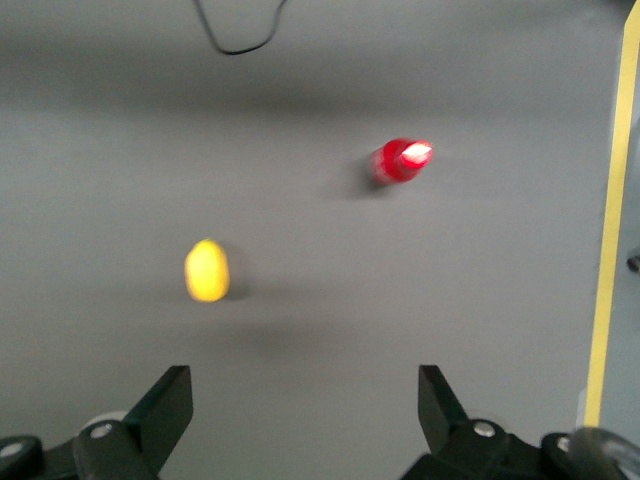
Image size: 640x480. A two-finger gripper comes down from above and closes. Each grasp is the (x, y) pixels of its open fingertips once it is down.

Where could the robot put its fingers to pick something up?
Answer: [[401, 199], [410, 120]]

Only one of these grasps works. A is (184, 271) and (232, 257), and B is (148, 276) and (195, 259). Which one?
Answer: A

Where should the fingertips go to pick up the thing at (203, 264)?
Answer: [[186, 270], [233, 269]]

